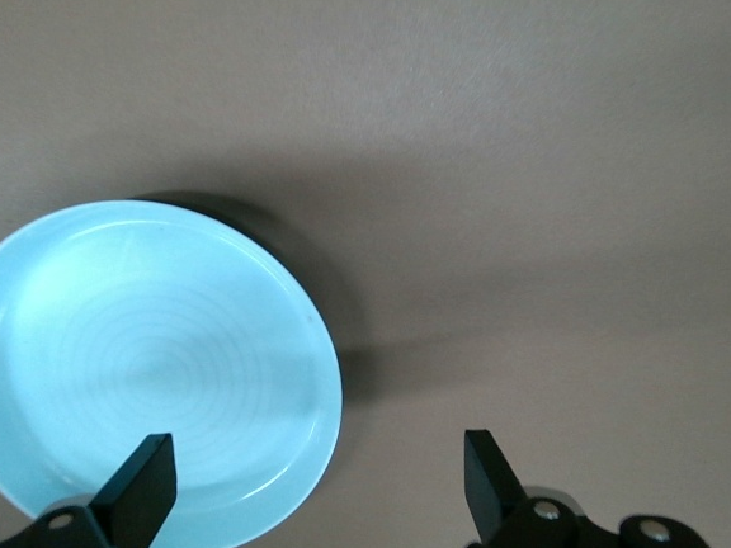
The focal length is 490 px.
- distance from fingertips to the plate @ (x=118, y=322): 12.8 cm
